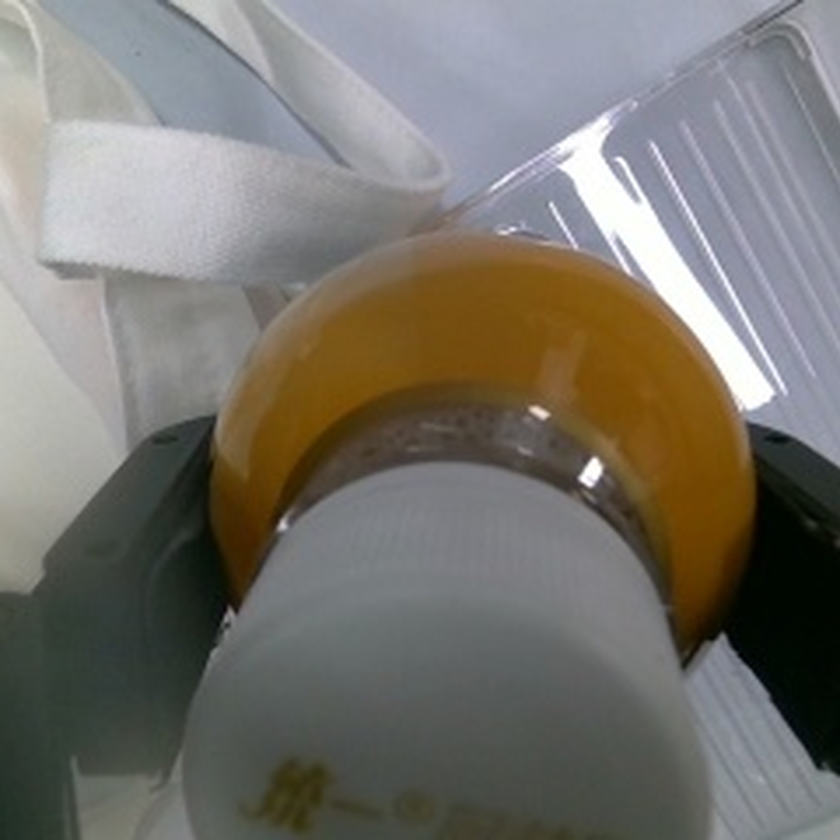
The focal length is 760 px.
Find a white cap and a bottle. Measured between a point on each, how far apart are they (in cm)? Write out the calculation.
White cap: at (439, 698), depth ≈ 5.2 cm
Bottle: at (481, 467), depth ≈ 6.7 cm
Offset across the image ≈ 1.6 cm
Depth offset = 6.7 − 5.2 = 1.5 cm
Total distance = √(offset across the image² + depth offset²) = √(1.6² + 1.5²) = 2.2 cm
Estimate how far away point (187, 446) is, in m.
0.095
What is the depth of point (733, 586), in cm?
8.4
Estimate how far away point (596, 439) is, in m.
0.075
